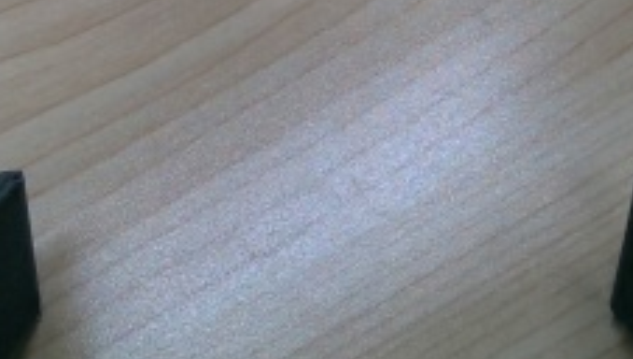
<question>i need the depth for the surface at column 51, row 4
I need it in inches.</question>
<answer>About 4.7 in.</answer>
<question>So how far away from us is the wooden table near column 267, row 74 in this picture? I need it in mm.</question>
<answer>About 116 mm.</answer>
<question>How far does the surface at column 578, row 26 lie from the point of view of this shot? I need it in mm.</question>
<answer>About 125 mm.</answer>
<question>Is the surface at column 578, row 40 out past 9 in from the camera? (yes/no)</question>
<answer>No.</answer>
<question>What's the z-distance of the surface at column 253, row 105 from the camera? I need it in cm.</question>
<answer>About 11.3 cm.</answer>
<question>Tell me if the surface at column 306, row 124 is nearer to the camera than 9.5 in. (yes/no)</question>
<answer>Yes.</answer>
